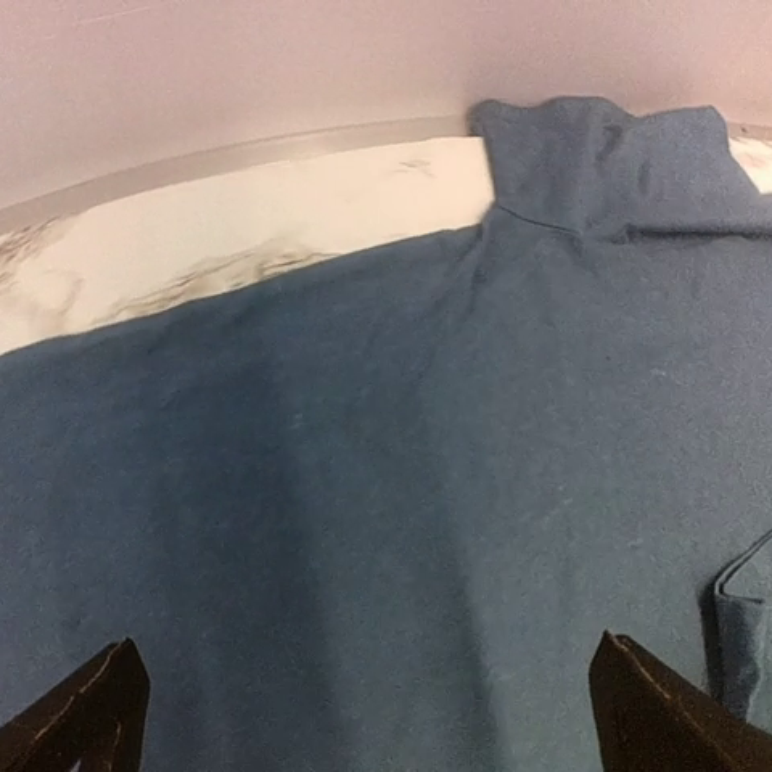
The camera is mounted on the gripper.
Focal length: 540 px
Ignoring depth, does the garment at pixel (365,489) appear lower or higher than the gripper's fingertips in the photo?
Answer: Higher
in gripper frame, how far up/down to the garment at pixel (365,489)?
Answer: Down: 2.4 cm
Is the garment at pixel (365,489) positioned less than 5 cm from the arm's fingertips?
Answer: Nope
